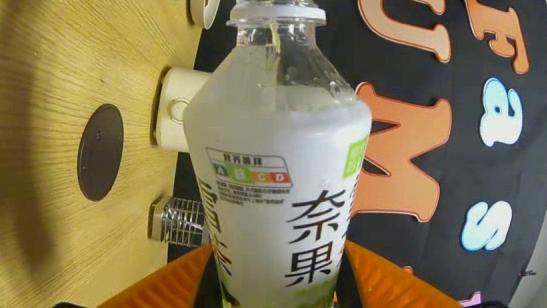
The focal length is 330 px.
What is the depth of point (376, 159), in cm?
73.3
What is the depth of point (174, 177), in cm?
64.8
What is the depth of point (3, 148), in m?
0.130
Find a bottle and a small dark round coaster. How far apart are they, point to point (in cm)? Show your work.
Bottle: at (275, 116), depth ≈ 7.9 cm
Small dark round coaster: at (101, 136), depth ≈ 26.7 cm
Difference in the image plane ≈ 16.5 cm
Depth difference = 26.7 - 7.9 = 18.8 cm
Total distance = √(difference in the image plane² + depth difference²) = √(16.5² + 18.8²) = 25.0 cm
